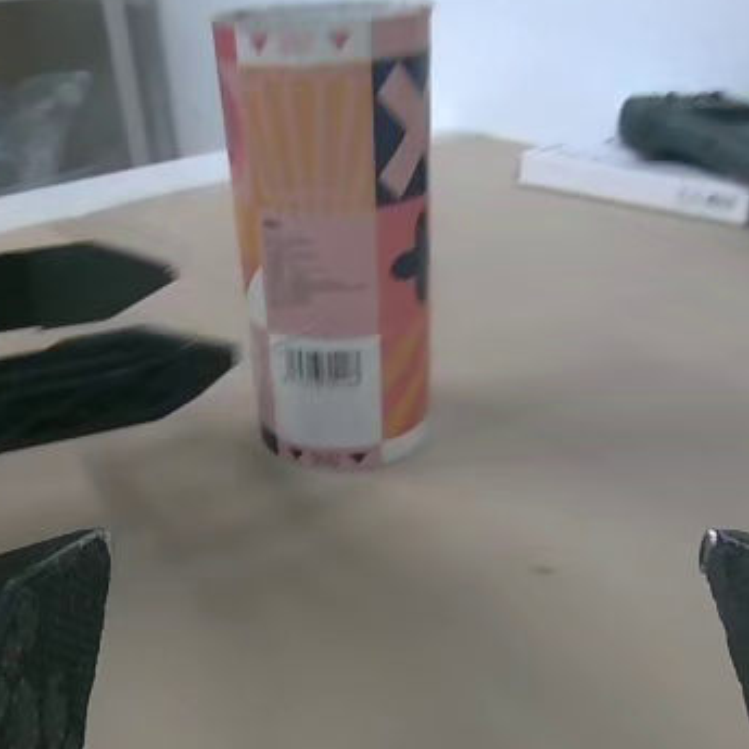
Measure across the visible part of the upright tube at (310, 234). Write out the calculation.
True size ≈ 6.2 cm
Edge pixels: (239, 234), (428, 234)
Size in the image = 428 − 239 = 189 px
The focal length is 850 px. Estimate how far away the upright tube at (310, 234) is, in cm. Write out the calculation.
Distance from the camera = focal length × true size / size in the image = 850 × 6.2 / 189 = 27.9 cm
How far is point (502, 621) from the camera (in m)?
0.224
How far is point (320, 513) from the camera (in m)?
0.276
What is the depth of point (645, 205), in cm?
57.8
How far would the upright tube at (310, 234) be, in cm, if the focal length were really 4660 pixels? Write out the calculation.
Distance from the camera = focal length × true size / size in the image = 4660 × 6.2 / 189 = 152.9 cm
